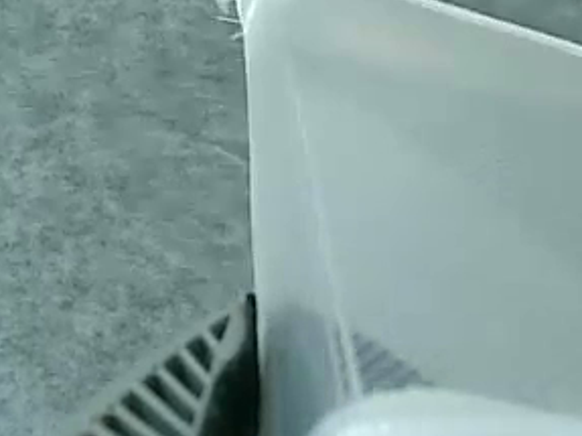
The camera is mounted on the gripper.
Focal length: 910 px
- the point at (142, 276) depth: 10.6 inches
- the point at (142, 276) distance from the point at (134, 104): 2.1 inches
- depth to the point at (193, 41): 11.4 inches
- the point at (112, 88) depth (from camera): 11.3 inches
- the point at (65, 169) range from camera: 11.0 inches
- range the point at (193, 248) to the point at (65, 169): 1.8 inches
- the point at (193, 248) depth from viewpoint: 10.6 inches
